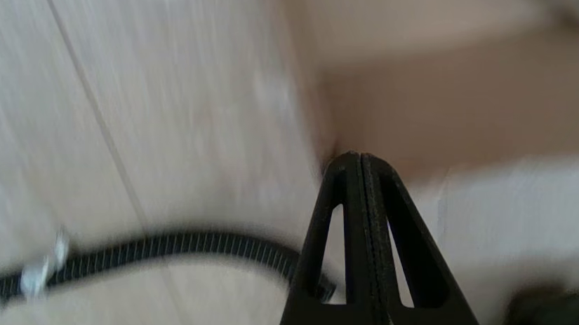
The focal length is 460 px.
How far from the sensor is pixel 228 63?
277 mm

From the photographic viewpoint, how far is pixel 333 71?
0.925 feet

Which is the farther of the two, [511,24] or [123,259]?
[123,259]

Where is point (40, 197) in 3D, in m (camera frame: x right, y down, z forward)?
(-0.169, 0.024, 0.319)

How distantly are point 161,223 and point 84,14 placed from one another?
0.475 feet

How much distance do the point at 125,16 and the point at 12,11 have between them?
0.059m

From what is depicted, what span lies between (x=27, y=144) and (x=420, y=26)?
254 millimetres

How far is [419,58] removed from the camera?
0.912 ft

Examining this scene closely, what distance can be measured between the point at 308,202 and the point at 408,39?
0.427 ft

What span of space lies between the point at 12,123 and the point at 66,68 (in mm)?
53

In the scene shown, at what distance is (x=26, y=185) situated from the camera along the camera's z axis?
0.314m

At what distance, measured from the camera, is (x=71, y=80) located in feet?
0.917

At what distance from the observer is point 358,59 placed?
10.97 inches

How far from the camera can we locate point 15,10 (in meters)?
0.260

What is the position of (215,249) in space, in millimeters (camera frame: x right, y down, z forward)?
(-55, 65, 342)

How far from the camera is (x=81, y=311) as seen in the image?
1.227 feet

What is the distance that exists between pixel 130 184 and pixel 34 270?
10.4cm

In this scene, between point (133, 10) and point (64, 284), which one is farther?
point (64, 284)

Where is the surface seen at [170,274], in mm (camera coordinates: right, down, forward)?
(-92, 87, 356)

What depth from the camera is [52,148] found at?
0.301m
